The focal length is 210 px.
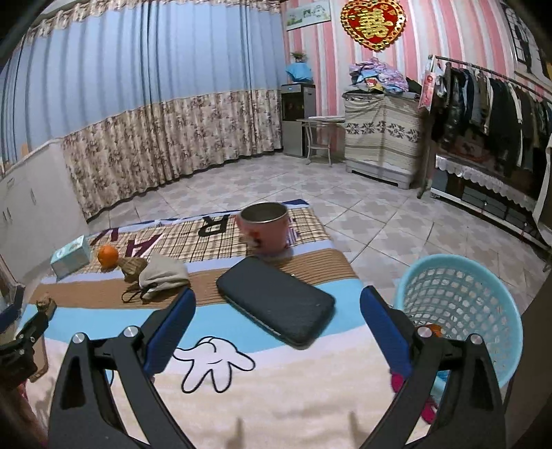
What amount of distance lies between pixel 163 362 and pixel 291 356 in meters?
0.177

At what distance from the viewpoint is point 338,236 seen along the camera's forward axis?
47.78 inches

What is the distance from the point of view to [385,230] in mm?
1228

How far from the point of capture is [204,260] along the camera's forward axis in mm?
349

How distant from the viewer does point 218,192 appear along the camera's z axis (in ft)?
6.152

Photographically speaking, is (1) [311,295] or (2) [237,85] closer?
(1) [311,295]

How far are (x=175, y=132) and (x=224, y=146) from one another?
2.280 ft

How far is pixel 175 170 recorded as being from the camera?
2.235 metres

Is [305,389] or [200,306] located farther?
[200,306]

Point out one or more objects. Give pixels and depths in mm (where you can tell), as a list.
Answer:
- blue basket (459, 307)
- black phone (276, 301): 253 mm

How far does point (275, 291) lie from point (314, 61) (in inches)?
121.14

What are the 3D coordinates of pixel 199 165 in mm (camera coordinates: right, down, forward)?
(-961, -753, 2437)

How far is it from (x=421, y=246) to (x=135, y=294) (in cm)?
134.7

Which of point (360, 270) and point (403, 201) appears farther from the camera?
point (403, 201)

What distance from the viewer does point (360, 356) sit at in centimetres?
19.1

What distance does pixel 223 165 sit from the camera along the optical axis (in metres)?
2.678

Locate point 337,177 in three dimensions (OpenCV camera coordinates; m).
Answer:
(0.611, -0.494, 2.045)

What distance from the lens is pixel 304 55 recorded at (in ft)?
7.258
